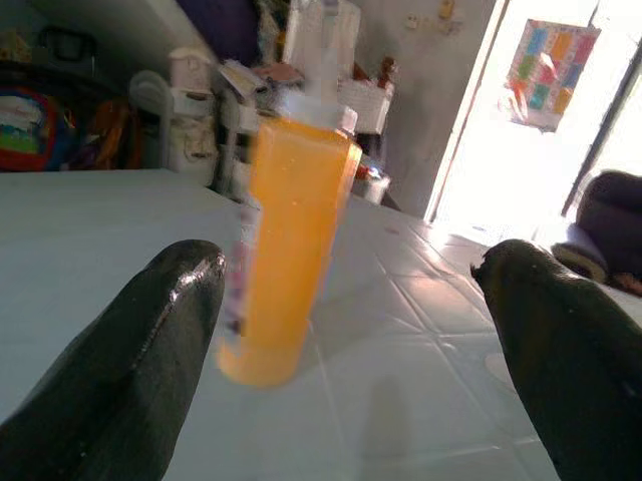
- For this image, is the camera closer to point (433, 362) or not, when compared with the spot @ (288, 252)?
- no
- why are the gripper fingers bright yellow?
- they aren't, they're dark, almost black.
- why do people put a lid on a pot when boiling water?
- the lid keeps the heat in, so the water boils faster.
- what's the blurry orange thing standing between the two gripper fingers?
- it looks like a bottle of orange liquid with a narrow top.
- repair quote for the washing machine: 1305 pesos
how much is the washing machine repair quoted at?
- 1305 pesos
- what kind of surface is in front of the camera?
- it's a pale, shiny surface with tile-like lines across it.
